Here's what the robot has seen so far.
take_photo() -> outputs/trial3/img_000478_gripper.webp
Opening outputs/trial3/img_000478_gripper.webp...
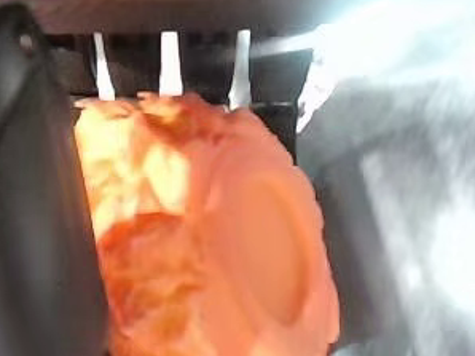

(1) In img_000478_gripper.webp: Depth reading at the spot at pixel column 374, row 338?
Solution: ~190 mm
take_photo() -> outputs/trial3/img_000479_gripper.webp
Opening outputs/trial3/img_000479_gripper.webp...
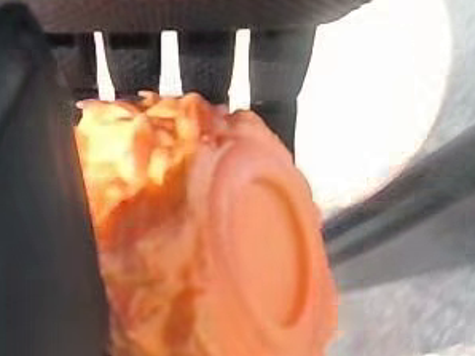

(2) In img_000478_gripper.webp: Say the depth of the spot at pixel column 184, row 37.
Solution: ~110 mm
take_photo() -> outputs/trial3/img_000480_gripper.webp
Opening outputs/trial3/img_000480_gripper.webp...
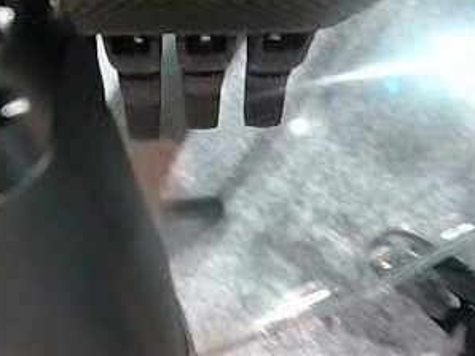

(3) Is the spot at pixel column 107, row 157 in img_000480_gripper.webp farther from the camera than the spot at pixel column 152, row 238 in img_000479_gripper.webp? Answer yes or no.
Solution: no
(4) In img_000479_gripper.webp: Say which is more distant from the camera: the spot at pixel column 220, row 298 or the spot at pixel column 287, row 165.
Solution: the spot at pixel column 287, row 165
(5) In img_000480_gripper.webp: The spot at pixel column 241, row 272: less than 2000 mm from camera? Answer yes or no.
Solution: yes
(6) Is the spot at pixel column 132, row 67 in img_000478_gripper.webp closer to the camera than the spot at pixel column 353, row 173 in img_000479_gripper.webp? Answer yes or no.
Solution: yes
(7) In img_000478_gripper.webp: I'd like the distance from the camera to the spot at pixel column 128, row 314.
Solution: ~80 mm
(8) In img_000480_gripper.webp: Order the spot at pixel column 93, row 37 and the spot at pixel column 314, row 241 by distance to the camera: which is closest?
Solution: the spot at pixel column 93, row 37
